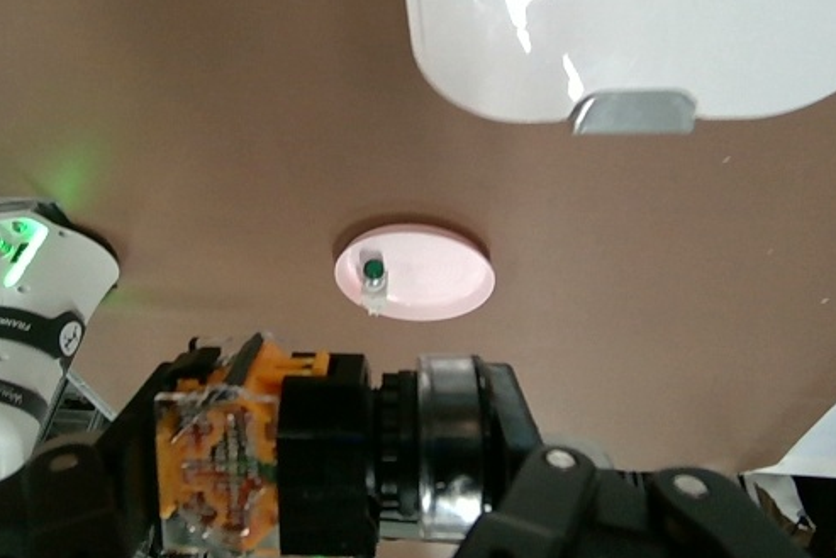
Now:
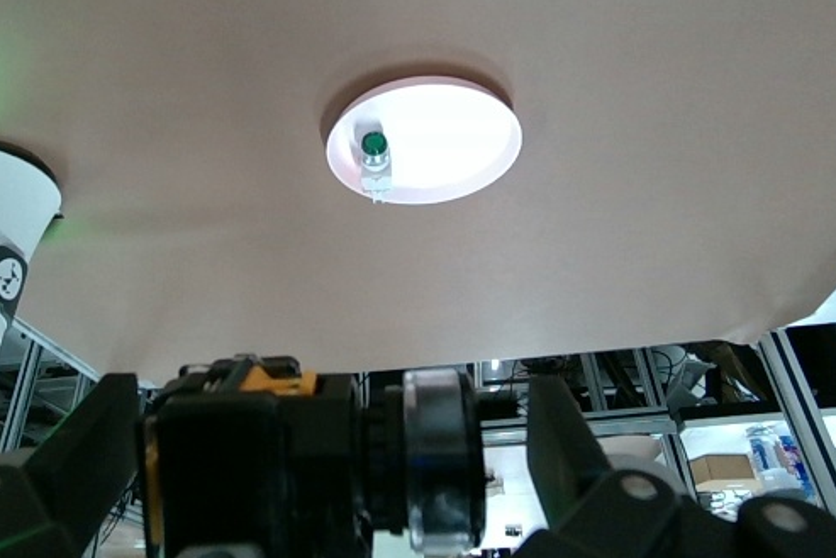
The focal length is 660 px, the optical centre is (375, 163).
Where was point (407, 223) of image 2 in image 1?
[399, 331]
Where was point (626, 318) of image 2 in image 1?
[597, 441]
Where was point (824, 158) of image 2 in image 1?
[764, 329]
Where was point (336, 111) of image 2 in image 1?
[345, 240]
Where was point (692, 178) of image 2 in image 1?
[647, 330]
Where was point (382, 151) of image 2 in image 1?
[379, 276]
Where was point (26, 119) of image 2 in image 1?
[104, 213]
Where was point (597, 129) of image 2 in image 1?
[561, 281]
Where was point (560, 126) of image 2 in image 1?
[529, 274]
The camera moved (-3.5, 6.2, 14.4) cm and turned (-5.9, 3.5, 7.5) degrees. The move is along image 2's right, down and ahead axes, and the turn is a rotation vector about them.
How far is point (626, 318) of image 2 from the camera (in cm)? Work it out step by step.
In image 1: (597, 441)
Lens distortion: small
Without the rotation = (597, 441) rotated by (5.9, -3.5, -7.5) degrees = (574, 333)
Shift in x = 574 - 626 = -52 px
Pixels from centre = 574 - 375 = 199 px
Depth = (focal length * move right - pixels from centre * move ahead) / shift = (660 * (-3.5) - 199 * 14.4) / (-52) = (-2310 - 2865.6) / (-52) = -5175.6 / (-52) = 99.5 cm
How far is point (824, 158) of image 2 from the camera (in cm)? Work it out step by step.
In image 1: (764, 329)
Lens distortion: small
Without the rotation = (764, 329) rotated by (5.9, -3.5, -7.5) degrees = (719, 208)
Shift in x = 719 - 824 = -105 px
Pixels from centre = 719 - 375 = 344 px
Depth = (focal length * move right - pixels from centre * move ahead) / shift = (660 * (-3.5) - 344 * 14.4) / (-105) = (-2310 - 4953.6) / (-105) = -7263.6 / (-105) = 69.2 cm
